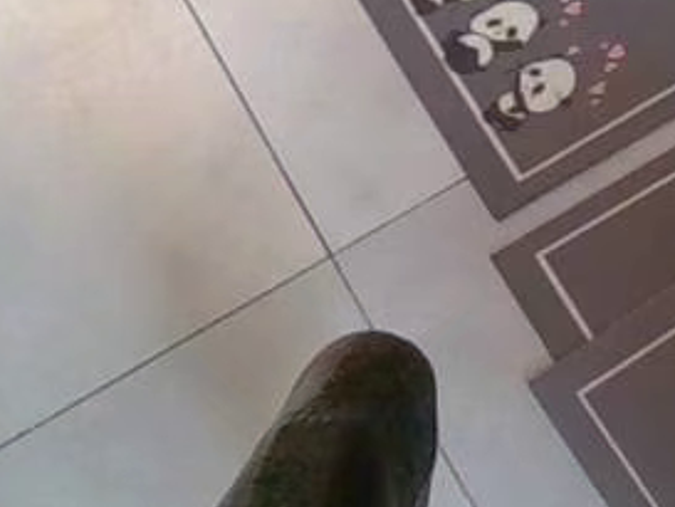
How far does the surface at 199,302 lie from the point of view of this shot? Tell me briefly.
About 68.2 cm.
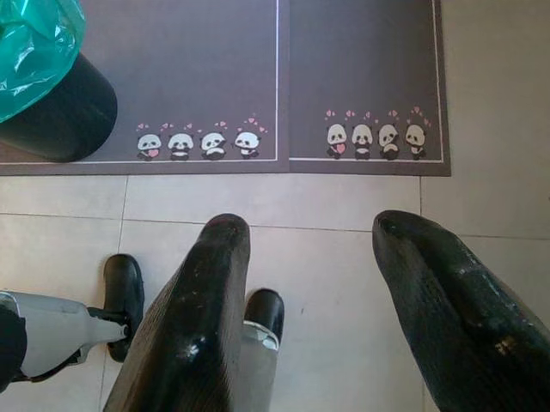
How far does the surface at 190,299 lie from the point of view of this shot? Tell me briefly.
About 6.1 cm.
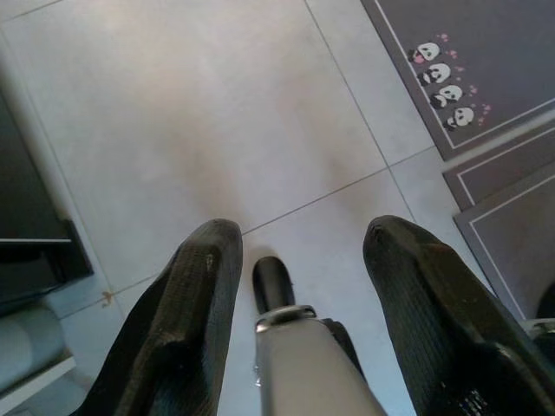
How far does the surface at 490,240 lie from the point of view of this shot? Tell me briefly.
About 67.1 cm.
